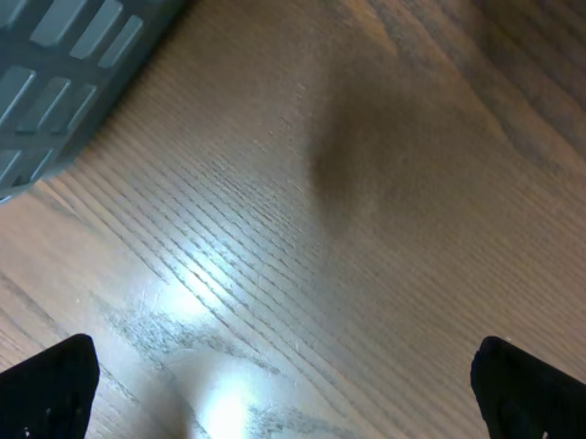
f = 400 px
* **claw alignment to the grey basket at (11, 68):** left: 3.5 inches and up: 2.4 inches
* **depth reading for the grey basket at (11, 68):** 5.0 inches
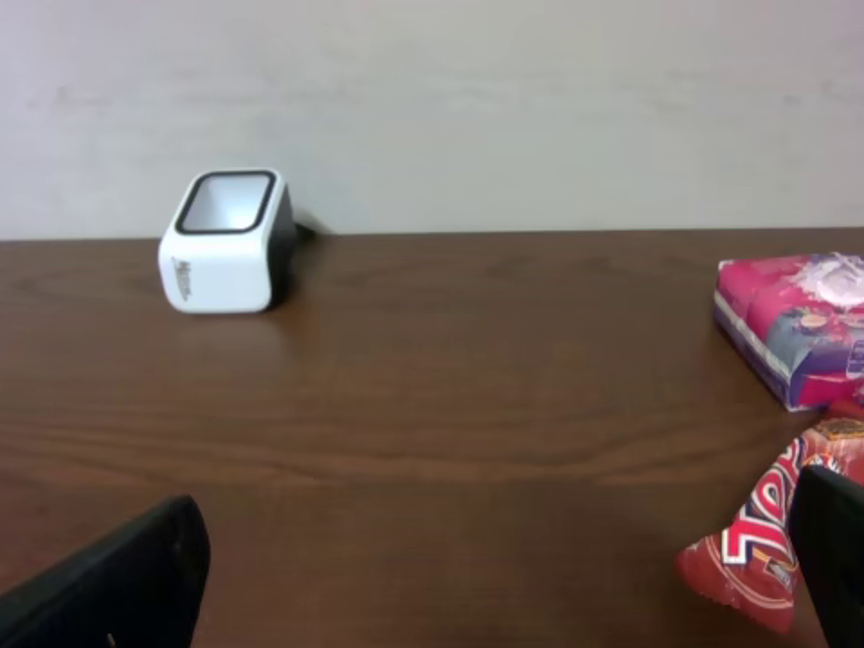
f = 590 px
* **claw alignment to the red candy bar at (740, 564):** right: 4.3 inches and down: 4.8 inches
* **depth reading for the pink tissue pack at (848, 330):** 13.5 inches
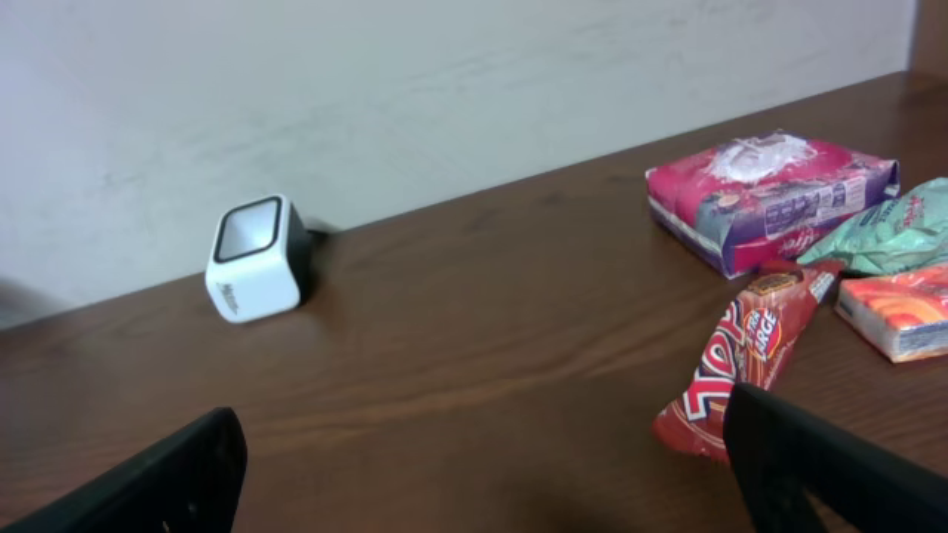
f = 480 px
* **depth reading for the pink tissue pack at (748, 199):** 13.2 inches
